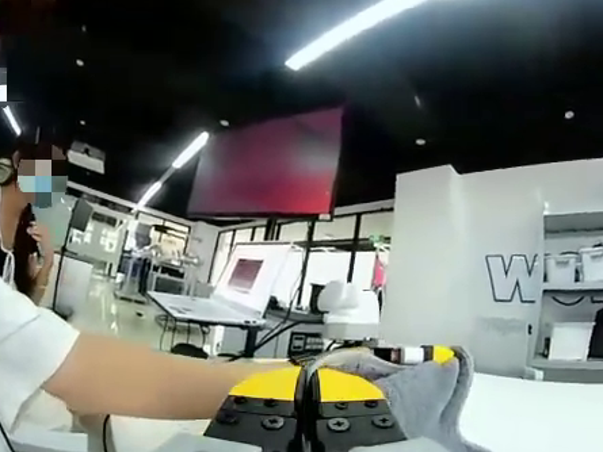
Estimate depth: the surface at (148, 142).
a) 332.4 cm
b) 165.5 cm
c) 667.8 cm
a) 332.4 cm

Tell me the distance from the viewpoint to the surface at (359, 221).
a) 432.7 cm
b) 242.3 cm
a) 432.7 cm

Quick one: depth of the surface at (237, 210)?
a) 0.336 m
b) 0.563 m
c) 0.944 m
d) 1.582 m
c) 0.944 m

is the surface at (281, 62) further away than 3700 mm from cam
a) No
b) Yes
a) No

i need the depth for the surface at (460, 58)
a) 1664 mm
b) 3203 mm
a) 1664 mm

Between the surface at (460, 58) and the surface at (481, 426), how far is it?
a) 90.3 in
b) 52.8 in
a) 90.3 in

